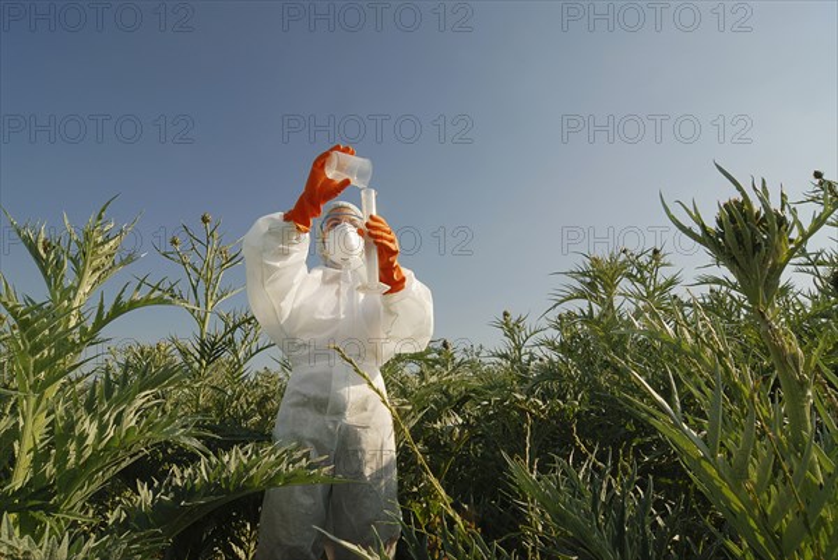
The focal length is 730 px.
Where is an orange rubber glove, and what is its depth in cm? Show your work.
Location: (317, 192)
Edge pixels: (296, 225), (345, 145)
Span in pixels = √((345 - 296)² + (225 - 145)²) = 94 px
Actual span ≈ 27.0 cm
Depth = focal length × actual span / span in pixels = 730 × 27.0 / 94 = 209.7 cm
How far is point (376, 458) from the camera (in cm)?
202.1
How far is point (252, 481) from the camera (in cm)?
150.9
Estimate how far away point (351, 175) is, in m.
2.211
